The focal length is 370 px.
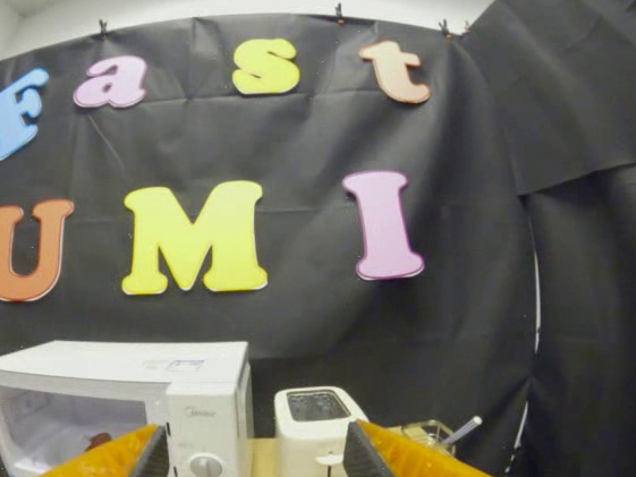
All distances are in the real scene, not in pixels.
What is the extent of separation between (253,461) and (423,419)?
1.490ft

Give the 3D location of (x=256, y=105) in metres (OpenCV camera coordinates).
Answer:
(-0.148, -0.415, 0.928)

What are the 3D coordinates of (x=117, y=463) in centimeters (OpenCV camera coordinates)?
(-6.3, 8.4, 8.4)

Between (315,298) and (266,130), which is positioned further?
(266,130)

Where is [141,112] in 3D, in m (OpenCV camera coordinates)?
(-0.468, -0.421, 0.883)

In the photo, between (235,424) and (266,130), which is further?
(266,130)

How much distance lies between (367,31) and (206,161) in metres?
0.776

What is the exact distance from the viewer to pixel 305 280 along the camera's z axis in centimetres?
82.5

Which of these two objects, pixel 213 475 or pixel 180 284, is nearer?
pixel 213 475

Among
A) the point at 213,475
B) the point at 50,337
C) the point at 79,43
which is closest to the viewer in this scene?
the point at 213,475

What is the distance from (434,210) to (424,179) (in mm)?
91

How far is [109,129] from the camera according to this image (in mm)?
860

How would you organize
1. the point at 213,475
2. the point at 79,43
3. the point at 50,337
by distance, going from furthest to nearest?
1. the point at 79,43
2. the point at 50,337
3. the point at 213,475

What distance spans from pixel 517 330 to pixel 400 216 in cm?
46.1

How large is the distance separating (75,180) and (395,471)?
1.014 metres

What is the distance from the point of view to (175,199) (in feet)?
2.780

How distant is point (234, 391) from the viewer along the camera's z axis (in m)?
0.361

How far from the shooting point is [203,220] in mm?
843

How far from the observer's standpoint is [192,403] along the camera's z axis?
0.344 m

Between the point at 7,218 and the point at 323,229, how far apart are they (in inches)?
33.46

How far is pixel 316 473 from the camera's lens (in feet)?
1.244

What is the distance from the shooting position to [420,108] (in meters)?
0.981

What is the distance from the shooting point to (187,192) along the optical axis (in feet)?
2.814
